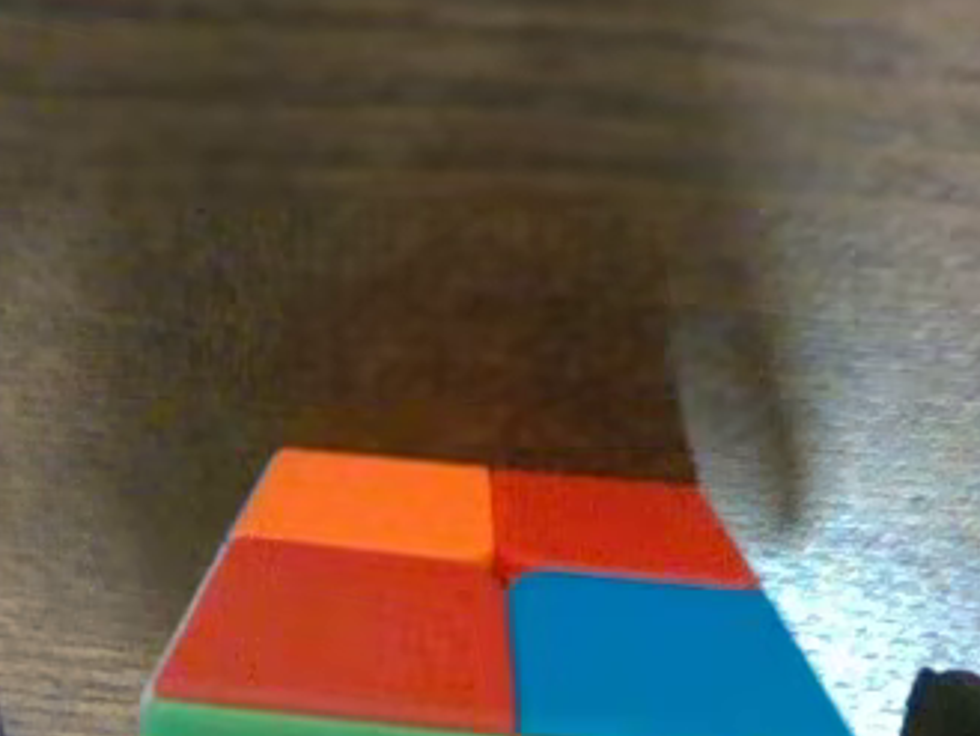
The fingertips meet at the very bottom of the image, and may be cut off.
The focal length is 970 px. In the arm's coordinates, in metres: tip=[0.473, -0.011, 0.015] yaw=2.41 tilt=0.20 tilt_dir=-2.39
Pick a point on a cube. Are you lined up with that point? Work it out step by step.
Cube: pixel (504, 719)
Going straight down, the gripper lands at: (461, 609)
Gap right in the picture: about 0.002 m
Gap up in the picture: about 0.017 m, after correcting for the viewing angle (in raw pixels, the point is below the landing spot)
Picture right, in the arm's axes = (cos(yaw), sin(yaw)) = (cos(2.41), sin(2.41)) = (-0.744, 0.668)
Picture up, in the arm's axes = (-sin(yaw), cos(yaw)) = (-0.668, -0.744)
Move = gap right * picture right + gap up * picture up = 0.002 * (-0.744, 0.668) + 0.017 * (-0.668, -0.744) = (-0.013, -0.011) m
Goal = tip + move = (0.473, -0.011) + (-0.013, -0.011) = (0.460, -0.022) m
Length of the move = sqrt((-0.013)^2 + (-0.011)^2) = 0.017 m
Lined up (within 0.02 m)? 0.017 < 0.02, so yes
